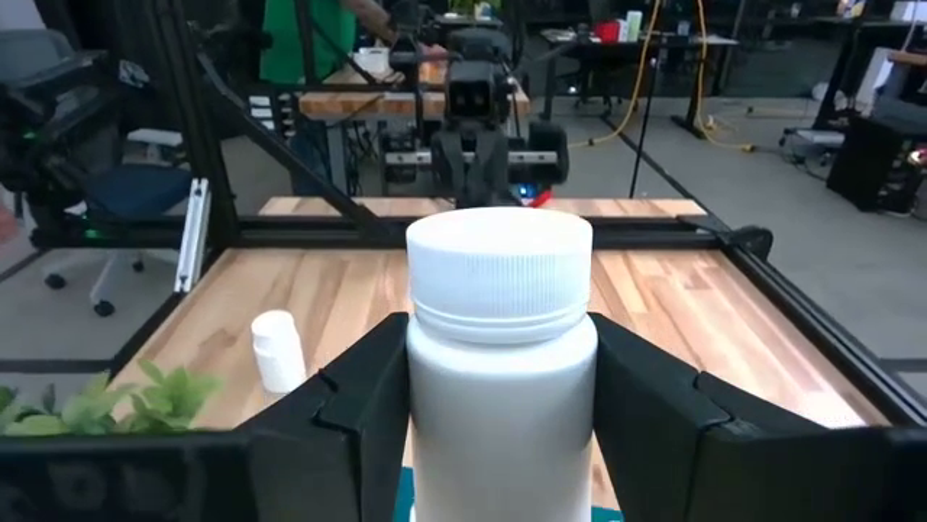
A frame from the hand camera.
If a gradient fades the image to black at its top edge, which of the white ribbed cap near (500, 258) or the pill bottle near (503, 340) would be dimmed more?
The white ribbed cap.

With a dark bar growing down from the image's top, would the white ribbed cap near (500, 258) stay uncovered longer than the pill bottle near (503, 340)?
No.

